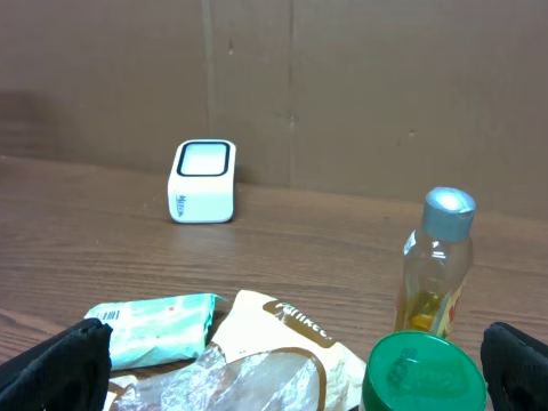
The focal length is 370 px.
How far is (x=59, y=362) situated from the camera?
2.97 inches

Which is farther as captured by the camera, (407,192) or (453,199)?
(407,192)

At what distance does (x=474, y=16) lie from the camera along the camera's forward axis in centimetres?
45.9

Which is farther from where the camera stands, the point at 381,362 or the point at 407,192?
the point at 407,192

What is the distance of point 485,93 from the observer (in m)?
0.49

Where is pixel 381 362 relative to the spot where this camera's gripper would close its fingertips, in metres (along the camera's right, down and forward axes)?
(0.055, 0.056, 0.114)

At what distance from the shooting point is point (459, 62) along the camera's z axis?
486 mm

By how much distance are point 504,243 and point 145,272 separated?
17.96 inches

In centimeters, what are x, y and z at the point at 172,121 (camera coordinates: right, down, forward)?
(-17.8, -14.9, 67.4)

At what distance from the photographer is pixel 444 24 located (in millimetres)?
474

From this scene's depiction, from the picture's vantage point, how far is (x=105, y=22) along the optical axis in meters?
0.64

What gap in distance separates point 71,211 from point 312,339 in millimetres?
457

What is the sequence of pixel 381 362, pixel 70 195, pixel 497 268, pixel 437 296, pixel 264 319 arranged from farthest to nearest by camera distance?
pixel 70 195, pixel 497 268, pixel 264 319, pixel 437 296, pixel 381 362

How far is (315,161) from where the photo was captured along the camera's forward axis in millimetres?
615

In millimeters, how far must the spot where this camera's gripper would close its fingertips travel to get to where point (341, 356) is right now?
181

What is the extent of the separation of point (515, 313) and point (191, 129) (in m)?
0.56

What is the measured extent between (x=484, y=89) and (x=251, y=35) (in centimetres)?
34.9

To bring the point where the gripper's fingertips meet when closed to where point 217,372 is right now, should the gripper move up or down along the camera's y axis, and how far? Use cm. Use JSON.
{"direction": "down", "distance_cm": 8.1}

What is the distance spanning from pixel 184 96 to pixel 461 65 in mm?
440

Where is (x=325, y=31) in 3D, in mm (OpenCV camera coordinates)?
(76, -252, 528)

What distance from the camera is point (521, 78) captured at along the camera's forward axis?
468 mm

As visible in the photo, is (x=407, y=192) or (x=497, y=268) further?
(x=407, y=192)

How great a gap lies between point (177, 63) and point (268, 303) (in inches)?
18.72

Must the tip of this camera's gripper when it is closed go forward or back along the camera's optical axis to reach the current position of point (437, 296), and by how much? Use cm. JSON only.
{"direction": "forward", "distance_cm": 13.9}

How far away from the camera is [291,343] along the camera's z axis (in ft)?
0.88

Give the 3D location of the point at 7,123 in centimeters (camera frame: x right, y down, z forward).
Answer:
(-54.9, -16.9, 80.8)

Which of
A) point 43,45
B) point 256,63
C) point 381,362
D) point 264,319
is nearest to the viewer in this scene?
point 381,362
